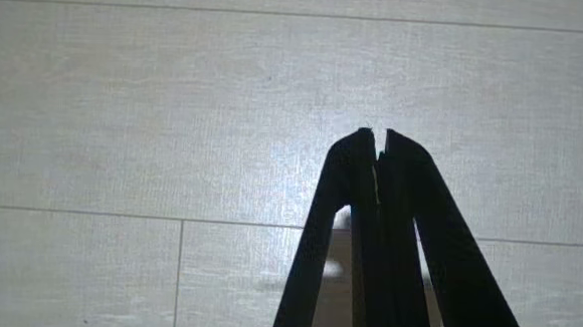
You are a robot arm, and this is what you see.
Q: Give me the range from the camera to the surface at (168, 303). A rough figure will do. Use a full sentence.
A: From the lens, the surface at (168, 303) is about 595 mm away.
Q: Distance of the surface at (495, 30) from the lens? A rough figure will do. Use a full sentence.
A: The camera is separated from the surface at (495, 30) by 600 mm.
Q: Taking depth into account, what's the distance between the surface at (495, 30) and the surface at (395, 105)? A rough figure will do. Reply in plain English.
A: Straight-line distance, the surface at (495, 30) to the surface at (395, 105): 117 mm.
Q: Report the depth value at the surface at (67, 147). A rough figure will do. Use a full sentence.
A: The distance between the lens and the surface at (67, 147) is 618 mm.
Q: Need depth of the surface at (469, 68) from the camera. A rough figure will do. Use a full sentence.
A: From the lens, the surface at (469, 68) is about 599 mm away.
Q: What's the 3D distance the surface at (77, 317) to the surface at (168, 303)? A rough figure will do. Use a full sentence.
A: Between the surface at (77, 317) and the surface at (168, 303), the distance is 85 mm.
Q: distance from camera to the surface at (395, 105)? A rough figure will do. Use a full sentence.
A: The photo places the surface at (395, 105) at a depth of 601 mm.
